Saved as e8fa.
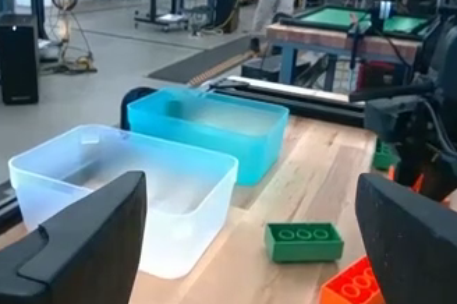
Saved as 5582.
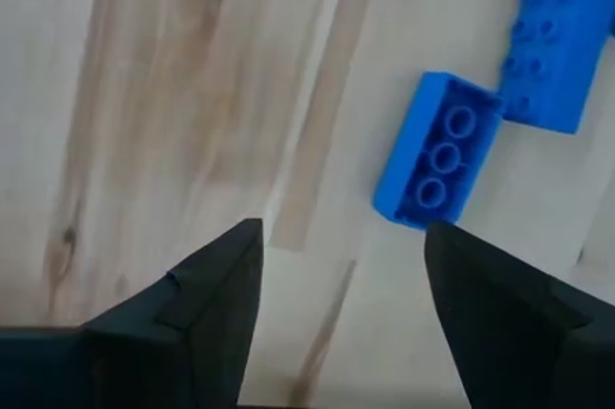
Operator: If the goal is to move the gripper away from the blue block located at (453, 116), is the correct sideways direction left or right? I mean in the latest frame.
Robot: left
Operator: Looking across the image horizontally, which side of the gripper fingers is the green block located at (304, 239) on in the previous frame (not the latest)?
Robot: right
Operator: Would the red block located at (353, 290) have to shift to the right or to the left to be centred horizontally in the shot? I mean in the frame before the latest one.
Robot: left
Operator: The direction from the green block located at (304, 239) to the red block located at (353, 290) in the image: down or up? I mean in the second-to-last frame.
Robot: down
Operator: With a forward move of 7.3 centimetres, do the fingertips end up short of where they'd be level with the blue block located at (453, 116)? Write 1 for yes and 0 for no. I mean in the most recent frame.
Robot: 1
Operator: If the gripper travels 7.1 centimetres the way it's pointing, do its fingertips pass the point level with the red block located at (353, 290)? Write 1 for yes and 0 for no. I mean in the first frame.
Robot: 0
